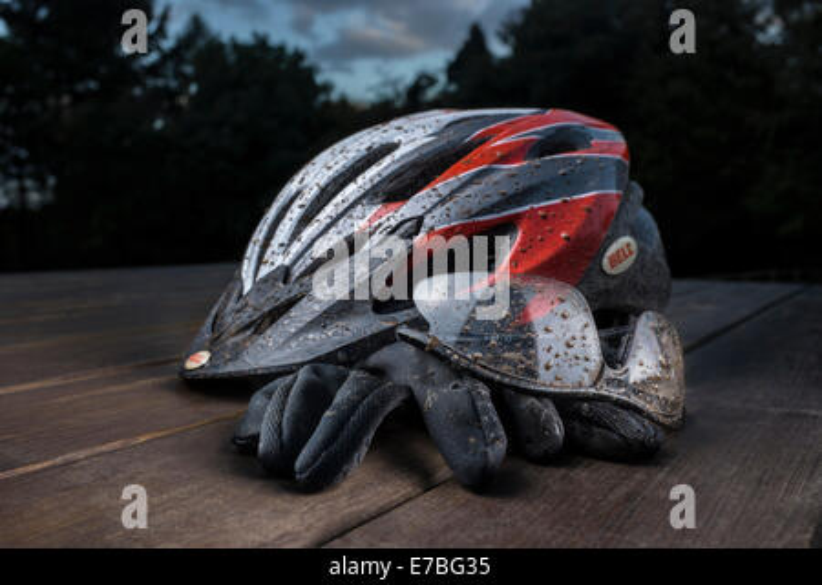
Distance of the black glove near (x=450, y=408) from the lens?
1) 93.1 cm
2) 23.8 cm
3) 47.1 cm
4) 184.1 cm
3

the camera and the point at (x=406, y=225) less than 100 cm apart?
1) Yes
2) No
1

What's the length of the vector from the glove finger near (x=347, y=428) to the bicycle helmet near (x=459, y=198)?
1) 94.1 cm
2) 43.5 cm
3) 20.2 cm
3

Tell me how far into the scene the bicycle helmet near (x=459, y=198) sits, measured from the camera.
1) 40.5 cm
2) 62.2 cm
2

